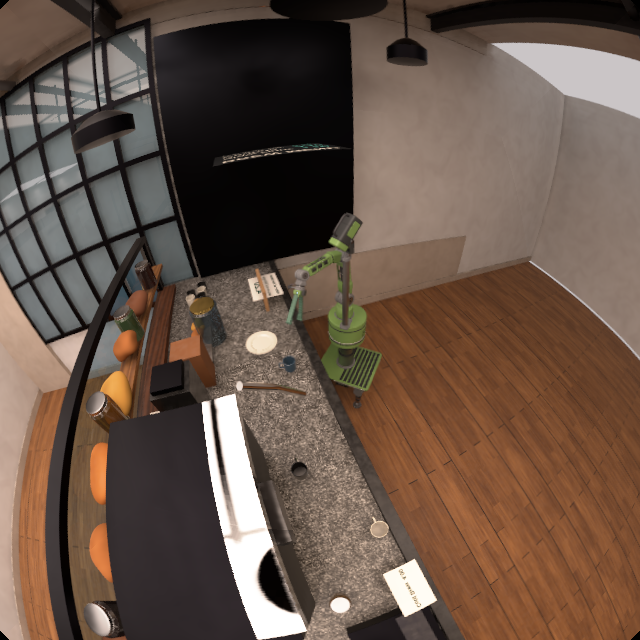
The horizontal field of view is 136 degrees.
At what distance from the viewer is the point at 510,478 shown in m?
2.02

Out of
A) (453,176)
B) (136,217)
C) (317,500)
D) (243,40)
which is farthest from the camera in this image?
(453,176)

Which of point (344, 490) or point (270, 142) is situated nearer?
point (344, 490)

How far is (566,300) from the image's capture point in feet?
13.83

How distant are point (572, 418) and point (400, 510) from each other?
2.75 meters

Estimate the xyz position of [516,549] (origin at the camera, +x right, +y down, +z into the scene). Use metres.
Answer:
(1.921, 2.244, 1.415)

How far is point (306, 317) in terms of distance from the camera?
4.06 m

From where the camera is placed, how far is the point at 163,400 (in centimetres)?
123.0

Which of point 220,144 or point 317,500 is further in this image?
point 220,144

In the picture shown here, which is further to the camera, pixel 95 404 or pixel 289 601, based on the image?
pixel 95 404

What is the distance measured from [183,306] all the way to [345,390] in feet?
6.77

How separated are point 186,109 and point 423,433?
4049 millimetres

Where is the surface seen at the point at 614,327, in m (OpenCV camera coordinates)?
(6.572, 0.167, 3.378)

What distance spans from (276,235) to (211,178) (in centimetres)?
98.1

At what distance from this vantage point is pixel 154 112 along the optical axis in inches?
66.39

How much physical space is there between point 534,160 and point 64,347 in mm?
9052

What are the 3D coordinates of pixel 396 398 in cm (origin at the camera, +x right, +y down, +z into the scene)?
(89.7, 92.1, 297.6)

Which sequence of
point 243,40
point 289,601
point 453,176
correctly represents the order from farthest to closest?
point 453,176 → point 243,40 → point 289,601

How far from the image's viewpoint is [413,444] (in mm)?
2520

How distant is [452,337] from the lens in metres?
3.65

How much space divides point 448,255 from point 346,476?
13.764 feet

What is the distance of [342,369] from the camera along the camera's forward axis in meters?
2.71

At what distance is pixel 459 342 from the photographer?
3.57 metres
